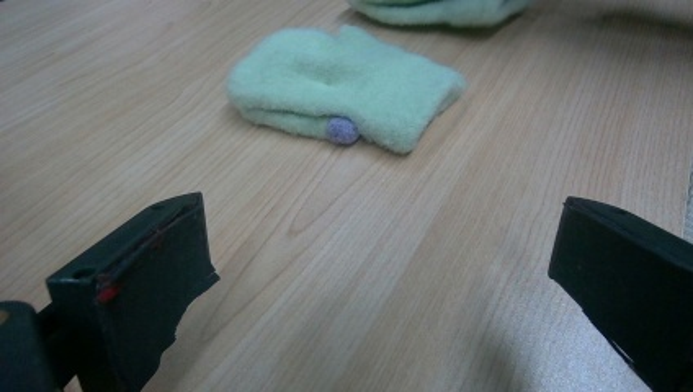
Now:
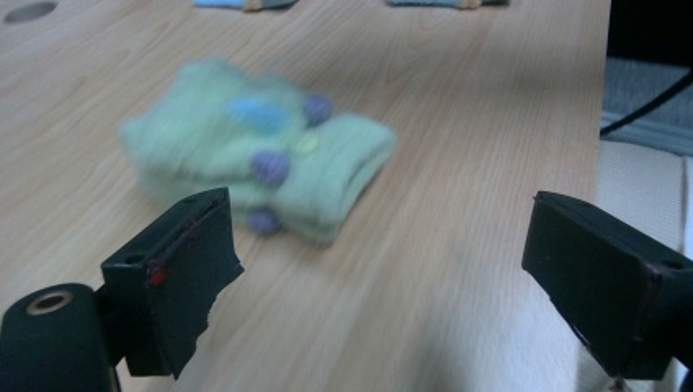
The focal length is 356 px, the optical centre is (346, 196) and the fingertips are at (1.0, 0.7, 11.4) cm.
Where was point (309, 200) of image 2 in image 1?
[385, 120]
